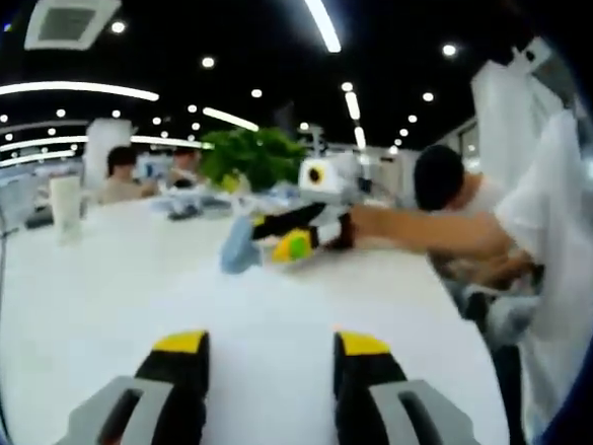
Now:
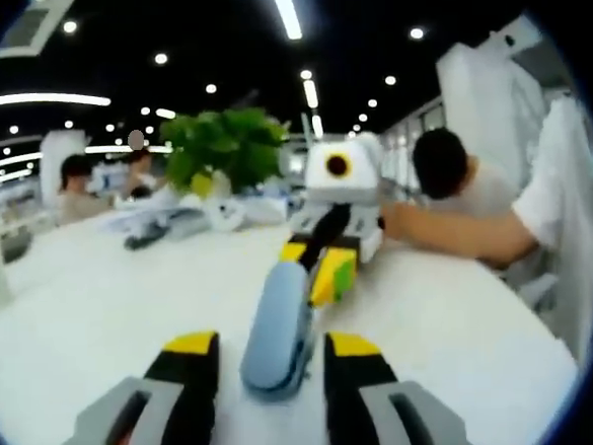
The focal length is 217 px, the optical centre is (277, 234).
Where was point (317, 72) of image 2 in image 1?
[358, 85]
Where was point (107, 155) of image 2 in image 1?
[153, 146]
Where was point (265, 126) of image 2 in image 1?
[281, 141]
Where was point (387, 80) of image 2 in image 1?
[425, 97]
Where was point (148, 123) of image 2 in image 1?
[194, 120]
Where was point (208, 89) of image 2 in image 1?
[253, 94]
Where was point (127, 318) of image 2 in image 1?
[165, 246]
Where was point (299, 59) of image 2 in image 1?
[339, 71]
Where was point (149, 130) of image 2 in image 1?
[195, 126]
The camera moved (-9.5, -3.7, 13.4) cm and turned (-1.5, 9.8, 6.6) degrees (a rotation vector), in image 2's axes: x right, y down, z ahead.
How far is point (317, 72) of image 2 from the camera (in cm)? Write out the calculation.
In image 1: (358, 85)
Lens distortion: too large to triangulate
Depth by eye ≈ 307.6 cm
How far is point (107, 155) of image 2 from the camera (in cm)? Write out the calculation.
In image 1: (153, 146)
Lens distortion: too large to triangulate
Depth by eye ≈ 400.1 cm
